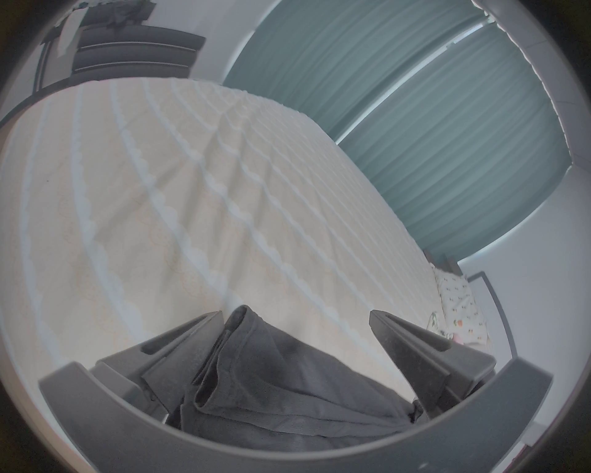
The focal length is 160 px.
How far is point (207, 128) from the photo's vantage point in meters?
0.234

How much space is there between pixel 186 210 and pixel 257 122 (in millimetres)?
374

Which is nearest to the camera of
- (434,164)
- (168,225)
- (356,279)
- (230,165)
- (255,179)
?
(168,225)

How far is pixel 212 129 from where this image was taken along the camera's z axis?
0.789ft

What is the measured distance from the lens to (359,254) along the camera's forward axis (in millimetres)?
342

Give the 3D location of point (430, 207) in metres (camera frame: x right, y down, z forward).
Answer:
(1.264, -0.275, 1.206)

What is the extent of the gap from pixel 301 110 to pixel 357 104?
0.515 meters

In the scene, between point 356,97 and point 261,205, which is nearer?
point 261,205

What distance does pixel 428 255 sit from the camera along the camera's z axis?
4.489 feet

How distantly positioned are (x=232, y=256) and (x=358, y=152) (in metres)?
1.491

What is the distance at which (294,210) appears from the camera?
0.888 ft

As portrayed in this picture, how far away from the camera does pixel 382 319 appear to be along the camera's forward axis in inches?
2.96

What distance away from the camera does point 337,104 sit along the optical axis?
1.118m

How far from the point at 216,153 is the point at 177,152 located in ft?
0.201

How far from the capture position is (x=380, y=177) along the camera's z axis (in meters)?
1.291

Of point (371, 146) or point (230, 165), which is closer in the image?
point (230, 165)

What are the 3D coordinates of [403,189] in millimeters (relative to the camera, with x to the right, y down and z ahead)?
(983, -430, 1253)

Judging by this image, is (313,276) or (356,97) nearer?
(313,276)

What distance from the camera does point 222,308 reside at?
0.127 meters

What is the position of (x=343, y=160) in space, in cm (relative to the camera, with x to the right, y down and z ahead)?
(27.2, -42.9, 82.9)

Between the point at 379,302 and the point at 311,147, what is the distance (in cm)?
54.6

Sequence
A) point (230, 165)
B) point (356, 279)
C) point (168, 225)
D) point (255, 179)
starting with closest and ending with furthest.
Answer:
point (168, 225), point (230, 165), point (255, 179), point (356, 279)

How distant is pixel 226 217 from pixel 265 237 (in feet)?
0.178
